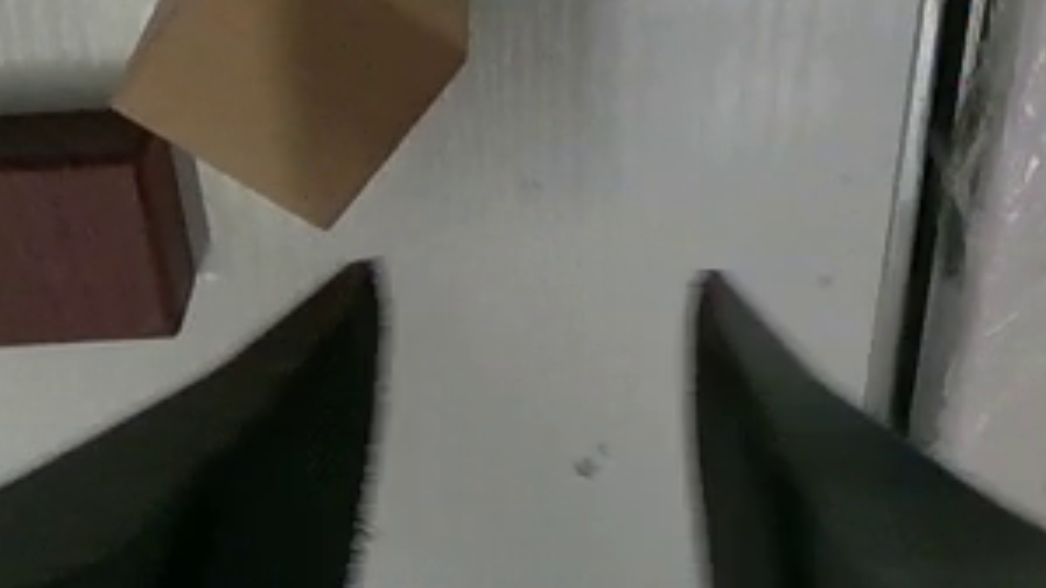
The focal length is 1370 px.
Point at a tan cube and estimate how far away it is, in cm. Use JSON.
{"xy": [299, 33], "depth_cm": 15.2}
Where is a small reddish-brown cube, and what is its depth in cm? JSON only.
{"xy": [54, 225], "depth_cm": 18.1}
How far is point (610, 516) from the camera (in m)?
0.233
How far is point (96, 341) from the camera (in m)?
0.190
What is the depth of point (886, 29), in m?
0.190
